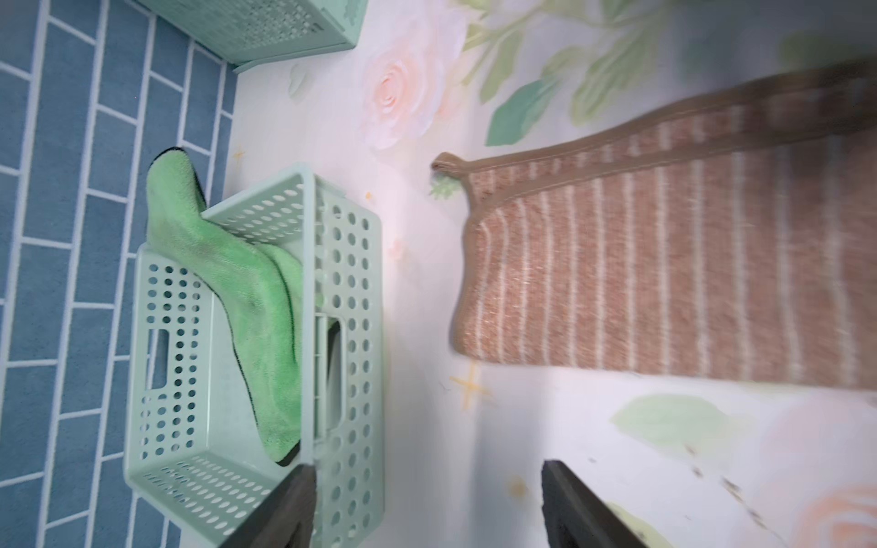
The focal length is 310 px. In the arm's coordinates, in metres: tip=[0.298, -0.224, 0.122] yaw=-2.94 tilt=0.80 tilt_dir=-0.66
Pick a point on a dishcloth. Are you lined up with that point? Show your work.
Dishcloth: at (665, 265)
Going straight down, the gripper lands at: (533, 390)
Offset right in the picture ~ 0.069 m
Offset up in the picture ~ 0.067 m
Picture right, in the arm's axes = (cos(yaw), sin(yaw)) = (cos(-2.94), sin(-2.94)) = (-0.980, -0.200)
Picture up, in the arm's axes = (-sin(yaw), cos(yaw)) = (0.200, -0.980)
Move = offset right * picture right + offset up * picture up = 0.069 * (-0.980, -0.200) + 0.067 * (0.200, -0.980) = (-0.054, -0.079) m
Goal = tip + move = (0.298, -0.224) + (-0.054, -0.079) = (0.244, -0.303) m
Length of the move = sqrt((-0.054)**2 + (-0.079)**2) = 0.096 m
Lined up (within 0.02 m)? 0.096 >= 0.02, so no
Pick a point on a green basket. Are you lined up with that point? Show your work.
Green basket: at (350, 294)
Going straight down, the gripper lands at: (533, 390)
Offset right in the picture ~ -0.115 m
Offset up in the picture ~ 0.057 m
Picture right, in the arm's axes = (cos(yaw), sin(yaw)) = (cos(-2.94), sin(-2.94)) = (-0.980, -0.200)
Picture up, in the arm's axes = (-sin(yaw), cos(yaw)) = (0.200, -0.980)
Move = offset right * picture right + offset up * picture up = -0.115 * (-0.980, -0.200) + 0.057 * (0.200, -0.980) = (0.124, -0.033) m
Goal = tip + move = (0.298, -0.224) + (0.124, -0.033) = (0.422, -0.257) m
Length of the move = sqrt(0.124**2 + (-0.033)**2) = 0.128 m
Lined up (within 0.02 m)? 0.128 >= 0.02, so no
